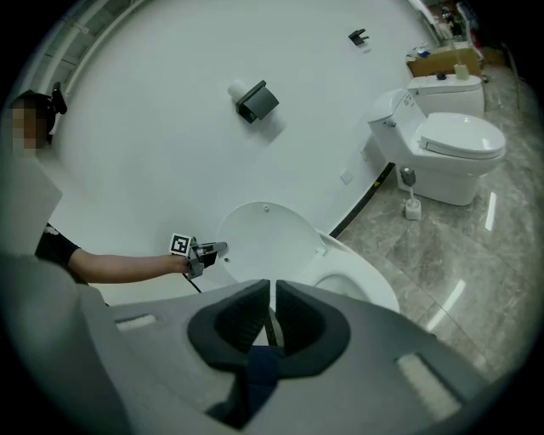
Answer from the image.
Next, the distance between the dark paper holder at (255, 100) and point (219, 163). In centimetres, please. Estimated: 35.1 cm.
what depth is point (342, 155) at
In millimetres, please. Roughly 737 mm.
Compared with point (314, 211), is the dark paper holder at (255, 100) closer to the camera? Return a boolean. true
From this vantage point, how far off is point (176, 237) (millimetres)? It's 355 mm away.
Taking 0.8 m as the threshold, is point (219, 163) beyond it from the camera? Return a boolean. false
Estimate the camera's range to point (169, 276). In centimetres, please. I'd say 67.7 cm.
